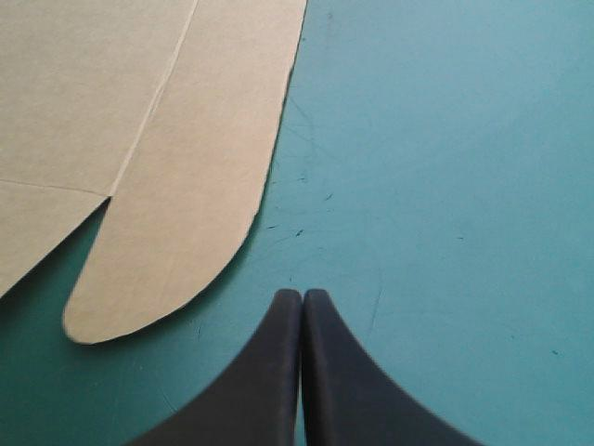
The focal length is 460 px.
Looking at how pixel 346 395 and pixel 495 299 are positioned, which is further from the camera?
pixel 495 299

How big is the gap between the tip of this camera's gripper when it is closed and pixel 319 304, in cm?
1.7

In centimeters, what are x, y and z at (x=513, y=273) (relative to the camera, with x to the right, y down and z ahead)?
(13.1, 4.3, 27.8)

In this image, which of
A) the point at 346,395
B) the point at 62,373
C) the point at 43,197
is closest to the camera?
the point at 346,395

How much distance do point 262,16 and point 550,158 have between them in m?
0.258

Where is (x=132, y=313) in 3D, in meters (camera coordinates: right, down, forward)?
(-0.095, 0.065, 0.269)

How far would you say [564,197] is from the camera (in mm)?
304

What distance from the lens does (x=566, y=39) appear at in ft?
1.242

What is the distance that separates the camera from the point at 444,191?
0.309 m

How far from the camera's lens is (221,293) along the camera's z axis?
27.5cm

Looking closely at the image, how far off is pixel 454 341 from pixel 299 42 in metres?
0.261

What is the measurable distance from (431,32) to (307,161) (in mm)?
167

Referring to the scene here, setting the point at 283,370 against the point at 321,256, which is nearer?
the point at 283,370

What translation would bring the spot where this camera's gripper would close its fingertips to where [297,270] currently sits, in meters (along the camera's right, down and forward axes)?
(-0.001, 0.010, 0.159)

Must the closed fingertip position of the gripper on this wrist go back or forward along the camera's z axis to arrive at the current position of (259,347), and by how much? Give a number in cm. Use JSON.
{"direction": "back", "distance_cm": 3.4}

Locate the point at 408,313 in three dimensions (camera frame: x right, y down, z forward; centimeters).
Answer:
(6.5, 6.5, 26.7)

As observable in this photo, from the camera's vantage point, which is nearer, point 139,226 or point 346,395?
point 346,395

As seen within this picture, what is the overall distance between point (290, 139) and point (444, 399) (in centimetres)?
19.2

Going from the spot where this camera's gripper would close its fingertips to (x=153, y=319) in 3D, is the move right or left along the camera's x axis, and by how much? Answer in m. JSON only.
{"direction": "left", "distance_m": 0.084}

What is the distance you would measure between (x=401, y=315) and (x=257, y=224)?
0.345ft

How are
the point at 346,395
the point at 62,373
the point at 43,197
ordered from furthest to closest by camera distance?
the point at 43,197 → the point at 62,373 → the point at 346,395

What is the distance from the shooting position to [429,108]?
346mm

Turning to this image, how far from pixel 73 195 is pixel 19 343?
0.097 m

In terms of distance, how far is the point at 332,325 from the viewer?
0.320ft

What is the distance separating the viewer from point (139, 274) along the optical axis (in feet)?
0.921

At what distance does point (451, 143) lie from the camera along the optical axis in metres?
0.329

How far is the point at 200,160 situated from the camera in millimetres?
324
